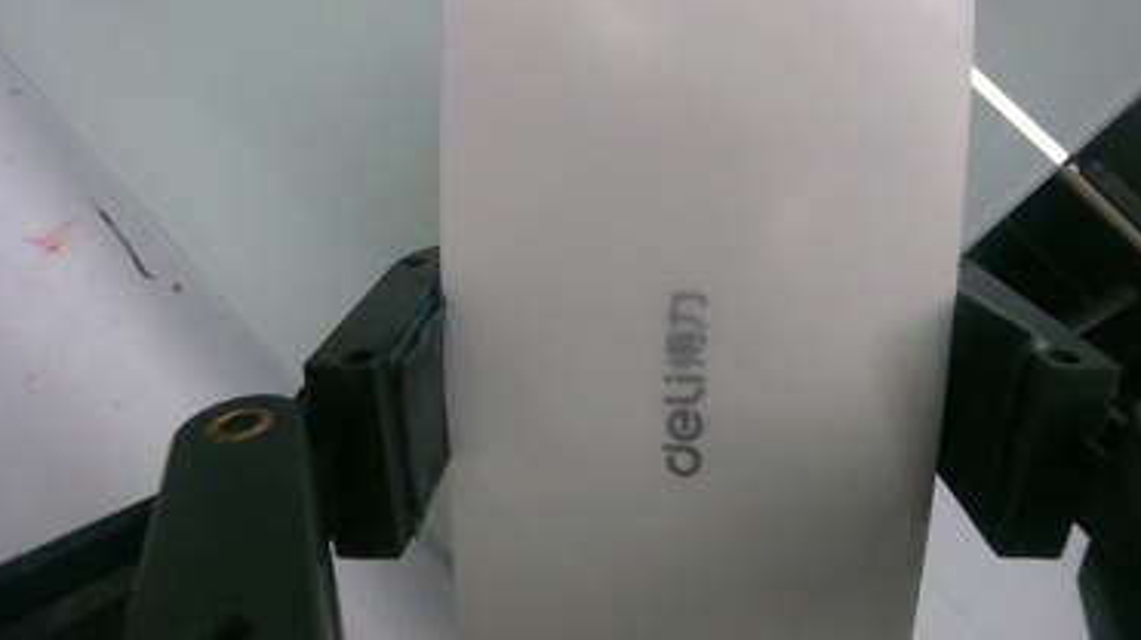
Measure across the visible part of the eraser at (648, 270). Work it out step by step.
Physical span ≈ 6.4 cm
Endpoints: (444, 270), (958, 270)
Span in pixels = 958 - 444 = 514 px
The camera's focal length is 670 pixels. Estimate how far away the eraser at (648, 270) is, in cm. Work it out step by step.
Depth = focal length × physical span / span in pixels = 670 × 6.4 / 514 = 8.3 cm
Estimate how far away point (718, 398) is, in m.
0.085
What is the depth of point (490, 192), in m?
0.084
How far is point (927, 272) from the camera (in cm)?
8.2
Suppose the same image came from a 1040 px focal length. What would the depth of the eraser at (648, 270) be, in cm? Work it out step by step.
Depth = focal length × physical span / span in pixels = 1040 × 6.4 / 514 = 12.9 cm
